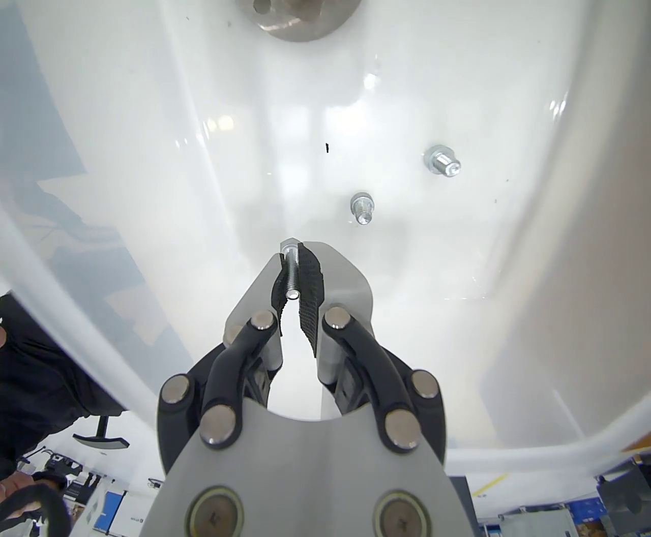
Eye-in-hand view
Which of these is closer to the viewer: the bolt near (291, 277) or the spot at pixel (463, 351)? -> the bolt near (291, 277)
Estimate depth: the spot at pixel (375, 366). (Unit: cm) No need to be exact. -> around 7 cm
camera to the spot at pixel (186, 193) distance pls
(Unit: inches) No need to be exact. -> around 6 in
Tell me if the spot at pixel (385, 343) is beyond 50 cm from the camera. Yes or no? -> no
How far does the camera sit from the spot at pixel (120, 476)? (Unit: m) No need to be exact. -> around 2.97 m
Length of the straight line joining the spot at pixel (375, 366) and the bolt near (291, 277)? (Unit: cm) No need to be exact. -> around 6 cm
